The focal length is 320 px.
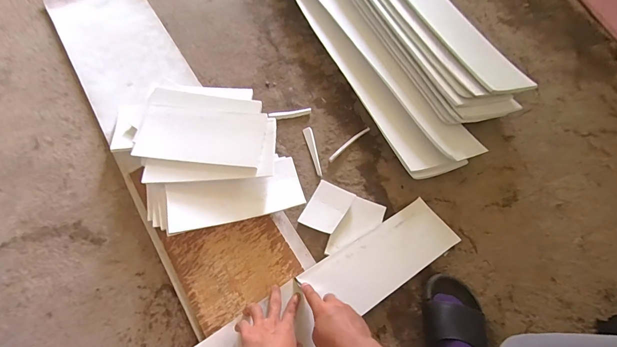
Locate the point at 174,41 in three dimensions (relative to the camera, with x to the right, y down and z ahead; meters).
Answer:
(-0.390, -0.384, 0.939)

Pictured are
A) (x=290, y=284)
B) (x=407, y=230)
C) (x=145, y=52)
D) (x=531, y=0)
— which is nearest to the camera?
(x=290, y=284)

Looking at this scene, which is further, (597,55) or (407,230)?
(597,55)

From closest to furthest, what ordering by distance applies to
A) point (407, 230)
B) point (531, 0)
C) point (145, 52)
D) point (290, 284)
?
point (290, 284), point (407, 230), point (145, 52), point (531, 0)

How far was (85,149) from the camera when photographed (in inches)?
31.21

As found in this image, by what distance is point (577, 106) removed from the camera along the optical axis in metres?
0.888

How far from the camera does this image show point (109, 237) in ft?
2.314

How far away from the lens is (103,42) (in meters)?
0.929

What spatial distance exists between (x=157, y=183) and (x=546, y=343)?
74.1cm

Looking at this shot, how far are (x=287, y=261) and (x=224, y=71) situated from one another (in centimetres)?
56.5

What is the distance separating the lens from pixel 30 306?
0.635 m

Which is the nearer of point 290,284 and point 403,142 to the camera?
point 290,284

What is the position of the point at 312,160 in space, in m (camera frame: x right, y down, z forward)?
(0.011, -0.032, 0.805)

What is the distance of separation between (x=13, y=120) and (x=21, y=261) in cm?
37.8

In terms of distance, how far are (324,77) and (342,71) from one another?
6.5 centimetres

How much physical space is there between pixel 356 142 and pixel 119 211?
58.1cm

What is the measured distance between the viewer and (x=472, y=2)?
1.071 metres

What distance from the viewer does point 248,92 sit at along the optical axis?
2.598 ft

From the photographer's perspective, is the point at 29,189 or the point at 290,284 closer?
the point at 290,284

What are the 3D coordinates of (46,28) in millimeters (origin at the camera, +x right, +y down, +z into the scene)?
(-755, -417, 933)

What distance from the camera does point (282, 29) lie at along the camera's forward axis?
0.990 metres

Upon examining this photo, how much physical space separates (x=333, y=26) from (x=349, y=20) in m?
0.059

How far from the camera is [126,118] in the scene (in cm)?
78.2
